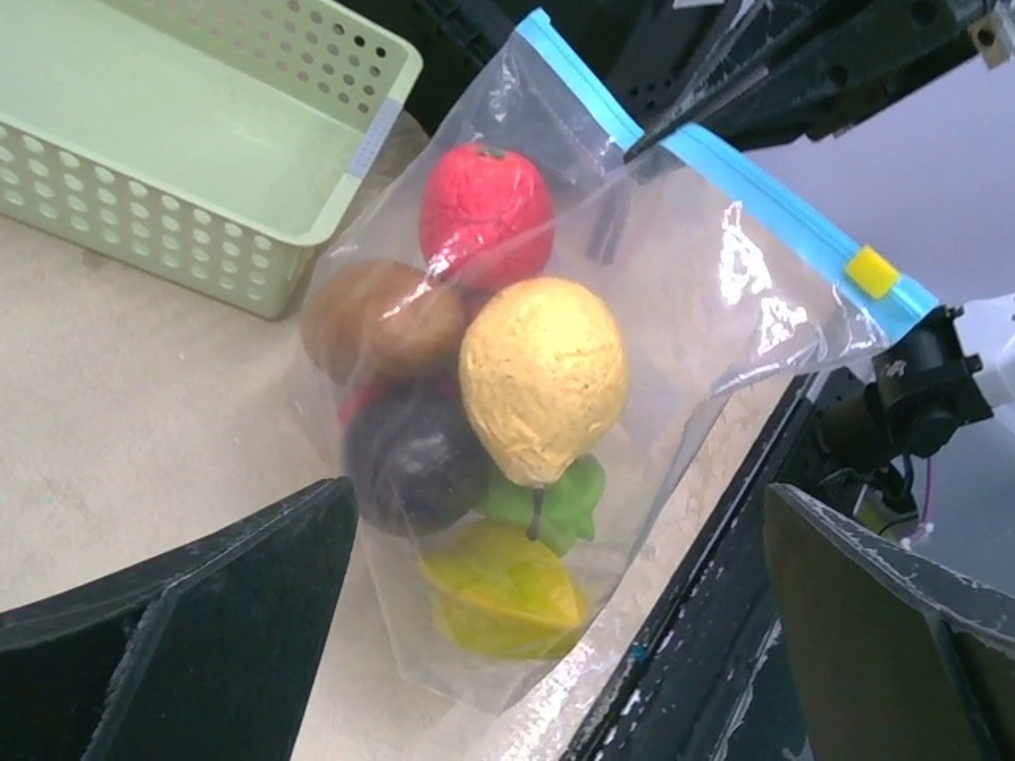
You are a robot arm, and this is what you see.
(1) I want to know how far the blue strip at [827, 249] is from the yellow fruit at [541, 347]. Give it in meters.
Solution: 0.109 m
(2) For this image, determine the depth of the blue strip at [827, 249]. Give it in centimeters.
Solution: 21.1 cm
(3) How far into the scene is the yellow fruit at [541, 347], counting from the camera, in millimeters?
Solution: 263 mm
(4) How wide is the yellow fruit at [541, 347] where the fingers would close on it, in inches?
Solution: 2.7 in
